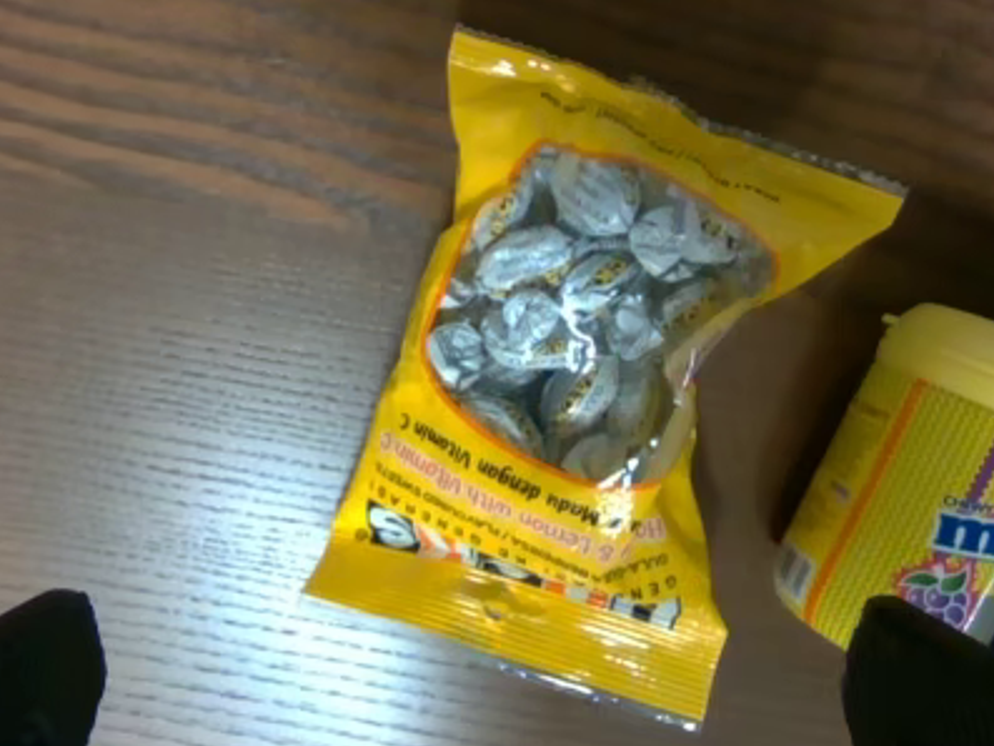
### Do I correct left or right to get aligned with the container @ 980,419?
right

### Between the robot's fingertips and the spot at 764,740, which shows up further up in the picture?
the robot's fingertips

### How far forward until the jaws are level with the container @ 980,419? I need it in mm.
99 mm

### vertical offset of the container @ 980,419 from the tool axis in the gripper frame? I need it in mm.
down by 30 mm

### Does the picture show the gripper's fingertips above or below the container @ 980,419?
below

